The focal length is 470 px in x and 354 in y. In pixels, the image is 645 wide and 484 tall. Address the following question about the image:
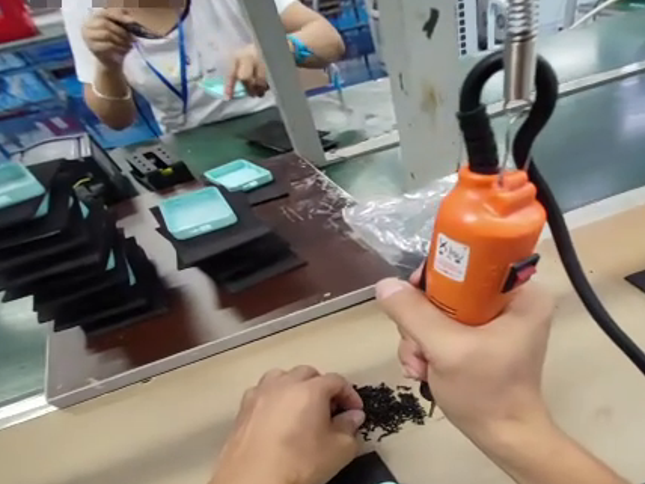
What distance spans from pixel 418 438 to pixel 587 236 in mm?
371

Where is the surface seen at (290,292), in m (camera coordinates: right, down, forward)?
(-0.036, 0.077, 0.547)

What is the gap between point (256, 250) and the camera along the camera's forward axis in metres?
0.546

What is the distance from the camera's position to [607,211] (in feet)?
1.856

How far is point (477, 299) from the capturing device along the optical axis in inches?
7.89

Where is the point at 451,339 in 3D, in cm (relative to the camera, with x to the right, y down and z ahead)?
(5.8, 5.7, 20.3)

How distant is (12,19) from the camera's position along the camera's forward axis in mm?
3469

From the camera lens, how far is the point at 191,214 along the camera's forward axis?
0.598 m

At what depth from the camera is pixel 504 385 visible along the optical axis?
8.01 inches

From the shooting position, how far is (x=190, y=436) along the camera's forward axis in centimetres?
39.7

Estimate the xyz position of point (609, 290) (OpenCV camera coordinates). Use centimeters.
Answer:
(28.4, 5.8, 43.6)

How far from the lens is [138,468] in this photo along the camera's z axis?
1.233 feet

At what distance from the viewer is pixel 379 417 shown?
361 millimetres
